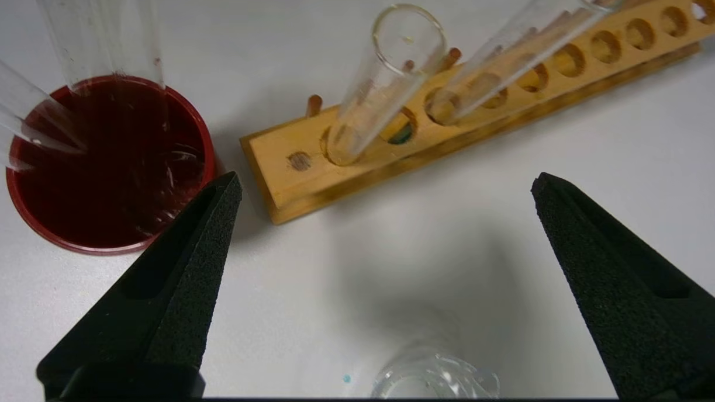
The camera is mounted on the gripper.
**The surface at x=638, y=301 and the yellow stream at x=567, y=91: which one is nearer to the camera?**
not in the image

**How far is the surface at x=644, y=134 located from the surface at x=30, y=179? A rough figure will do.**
about 432 millimeters

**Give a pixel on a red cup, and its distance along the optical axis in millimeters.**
x=103, y=182, 205 millimeters

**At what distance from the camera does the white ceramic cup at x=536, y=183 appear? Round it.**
not in frame

